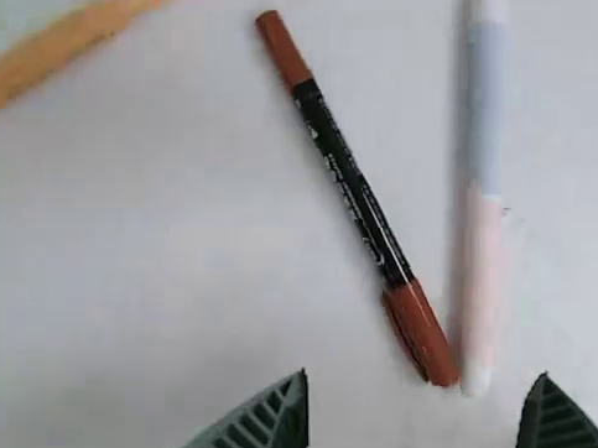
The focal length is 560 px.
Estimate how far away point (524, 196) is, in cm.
20.3
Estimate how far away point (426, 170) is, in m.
0.199
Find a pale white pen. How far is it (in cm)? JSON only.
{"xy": [479, 212], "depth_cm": 20.0}
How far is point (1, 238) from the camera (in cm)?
18.6
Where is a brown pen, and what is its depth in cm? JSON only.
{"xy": [355, 201], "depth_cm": 19.1}
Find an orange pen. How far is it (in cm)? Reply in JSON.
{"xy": [53, 51], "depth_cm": 17.5}
